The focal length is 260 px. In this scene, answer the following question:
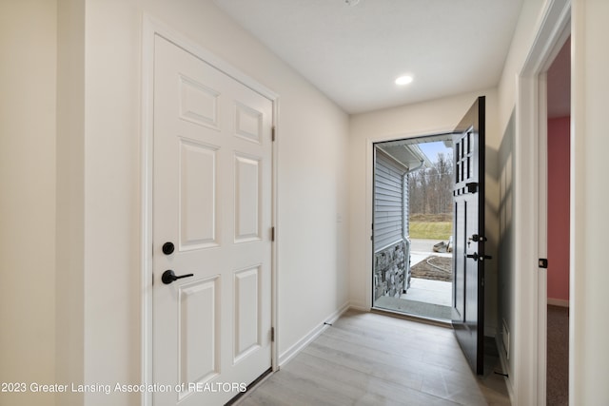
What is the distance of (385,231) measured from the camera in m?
4.16

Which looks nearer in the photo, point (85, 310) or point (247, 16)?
point (85, 310)

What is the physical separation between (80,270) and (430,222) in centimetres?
504

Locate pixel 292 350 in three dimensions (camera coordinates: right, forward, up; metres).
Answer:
(-0.10, 2.29, -1.30)

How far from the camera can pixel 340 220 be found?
3217mm

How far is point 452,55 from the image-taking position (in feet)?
6.93

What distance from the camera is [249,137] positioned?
1.85 m

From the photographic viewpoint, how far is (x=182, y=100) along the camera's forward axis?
1413 mm

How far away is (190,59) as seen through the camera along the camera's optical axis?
57.0 inches

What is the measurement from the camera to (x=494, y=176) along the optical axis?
257cm

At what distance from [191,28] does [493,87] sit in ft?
9.21

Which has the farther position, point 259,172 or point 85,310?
point 259,172

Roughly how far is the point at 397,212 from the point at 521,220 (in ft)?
10.6

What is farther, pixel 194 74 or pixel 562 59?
pixel 562 59

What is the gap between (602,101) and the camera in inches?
28.2

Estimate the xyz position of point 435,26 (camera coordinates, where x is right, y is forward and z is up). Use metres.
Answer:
(0.89, 1.77, 1.20)

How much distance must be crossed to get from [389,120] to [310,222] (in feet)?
5.48

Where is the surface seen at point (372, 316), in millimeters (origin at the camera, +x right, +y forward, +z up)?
(817, 3119, -1359)

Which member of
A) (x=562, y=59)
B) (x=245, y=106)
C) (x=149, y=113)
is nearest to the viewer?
(x=149, y=113)

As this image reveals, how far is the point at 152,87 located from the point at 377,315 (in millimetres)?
3136

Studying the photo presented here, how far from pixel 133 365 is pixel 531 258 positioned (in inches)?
87.1

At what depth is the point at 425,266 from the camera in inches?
212

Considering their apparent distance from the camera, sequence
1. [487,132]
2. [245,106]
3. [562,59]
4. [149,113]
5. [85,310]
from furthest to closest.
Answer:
[487,132] > [562,59] > [245,106] > [149,113] > [85,310]
